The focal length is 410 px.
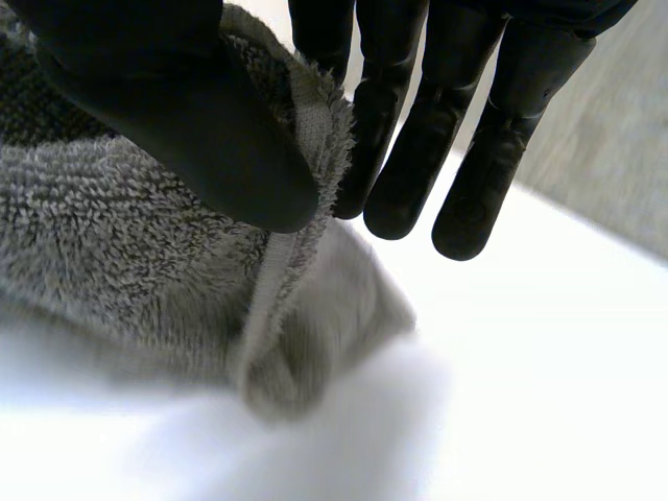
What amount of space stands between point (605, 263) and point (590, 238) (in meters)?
0.05

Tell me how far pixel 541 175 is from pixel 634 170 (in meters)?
0.11

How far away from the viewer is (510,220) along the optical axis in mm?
514

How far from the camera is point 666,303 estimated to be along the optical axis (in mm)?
447

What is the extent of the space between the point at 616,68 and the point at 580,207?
183 millimetres

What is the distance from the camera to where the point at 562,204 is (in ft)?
1.96

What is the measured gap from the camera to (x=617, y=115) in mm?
532

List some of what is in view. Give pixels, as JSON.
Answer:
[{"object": "towel", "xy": [126, 252]}]

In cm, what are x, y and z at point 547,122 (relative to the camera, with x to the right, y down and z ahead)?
(31.3, -18.0, 58.9)

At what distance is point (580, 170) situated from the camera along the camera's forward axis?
573 millimetres

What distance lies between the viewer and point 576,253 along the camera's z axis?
1.616ft

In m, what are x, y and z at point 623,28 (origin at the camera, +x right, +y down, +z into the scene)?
(0.367, -0.273, 0.510)

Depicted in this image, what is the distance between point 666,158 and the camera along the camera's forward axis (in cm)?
50.7

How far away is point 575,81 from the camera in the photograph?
55.5cm

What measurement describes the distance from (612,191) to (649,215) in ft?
0.17
